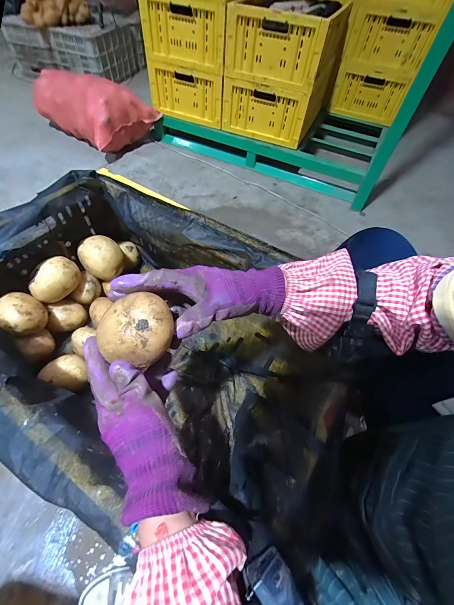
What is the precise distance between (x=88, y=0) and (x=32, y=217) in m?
2.309

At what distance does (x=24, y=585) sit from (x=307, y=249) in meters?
1.179

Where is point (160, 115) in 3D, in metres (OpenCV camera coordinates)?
(-0.351, -0.995, 1.433)

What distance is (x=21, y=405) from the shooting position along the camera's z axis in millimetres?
290

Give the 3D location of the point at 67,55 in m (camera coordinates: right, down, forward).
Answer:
(-1.037, -1.605, 1.750)

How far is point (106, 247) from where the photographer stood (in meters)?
0.556

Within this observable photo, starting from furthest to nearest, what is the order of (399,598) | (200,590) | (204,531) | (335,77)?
(335,77) > (399,598) > (204,531) > (200,590)

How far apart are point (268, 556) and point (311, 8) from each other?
2002mm

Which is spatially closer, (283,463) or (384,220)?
(283,463)

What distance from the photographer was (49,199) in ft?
1.572

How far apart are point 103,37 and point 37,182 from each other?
4.149 ft

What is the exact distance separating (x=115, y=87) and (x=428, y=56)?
1.343 meters

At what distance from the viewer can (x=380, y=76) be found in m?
1.948

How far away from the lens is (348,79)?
1773mm

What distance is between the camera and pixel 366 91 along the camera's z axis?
1.901 meters

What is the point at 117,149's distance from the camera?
1.364m

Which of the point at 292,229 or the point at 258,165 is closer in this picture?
the point at 292,229

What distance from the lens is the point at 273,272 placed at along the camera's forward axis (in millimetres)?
321

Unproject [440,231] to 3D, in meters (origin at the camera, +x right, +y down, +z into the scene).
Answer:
(1.089, -0.365, 1.376)

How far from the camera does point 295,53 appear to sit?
1.118 metres

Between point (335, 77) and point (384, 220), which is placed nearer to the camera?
point (384, 220)

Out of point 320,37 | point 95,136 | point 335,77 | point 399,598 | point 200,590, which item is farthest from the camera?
point 335,77

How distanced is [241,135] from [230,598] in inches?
63.61
